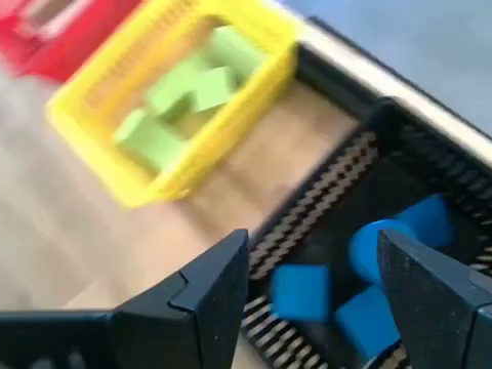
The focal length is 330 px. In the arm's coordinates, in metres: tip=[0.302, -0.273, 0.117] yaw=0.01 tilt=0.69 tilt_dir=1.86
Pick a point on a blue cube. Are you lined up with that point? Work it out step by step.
Blue cube: at (364, 317)
Spot straight below the gripper: (338, 265)
Error right in the picture ≈ 0.015 m
Error up in the picture ≈ -0.030 m
Picture right, in the arm's axes = (cos(yaw), sin(yaw)) = (cos(0.01), sin(0.01)) = (1.000, 0.010)
Picture up, in the arm's axes = (-sin(yaw), cos(yaw)) = (-0.010, 1.000)
Move = error right × picture right + error up × picture up = 0.015 × (1.000, 0.010) + (-0.030) × (-0.010, 1.000) = (0.015, -0.030) m
Target = tip + move = (0.302, -0.273) + (0.015, -0.030) = (0.317, -0.303) m
Length of the move = √(0.015² + (-0.030)²) = 0.034 m
Lined up (within 0.02 m)? 0.034 ≥ 0.02, so no
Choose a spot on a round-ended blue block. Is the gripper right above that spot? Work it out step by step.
Round-ended blue block: at (300, 288)
Spot straight below the gripper: (338, 265)
Error right in the picture ≈ -0.021 m
Error up in the picture ≈ -0.015 m
Picture right, in the arm's axes = (cos(yaw), sin(yaw)) = (cos(0.01), sin(0.01)) = (1.000, 0.010)
Picture up, in the arm's axes = (-sin(yaw), cos(yaw)) = (-0.010, 1.000)
Move = error right × picture right + error up × picture up = -0.021 × (1.000, 0.010) + (-0.015) × (-0.010, 1.000) = (-0.021, -0.015) m
Target = tip + move = (0.302, -0.273) + (-0.021, -0.015) = (0.281, -0.288) m
Length of the move = √((-0.021)² + (-0.015)²) = 0.026 m
Lined up (within 0.02 m)? 0.026 ≥ 0.02, so no
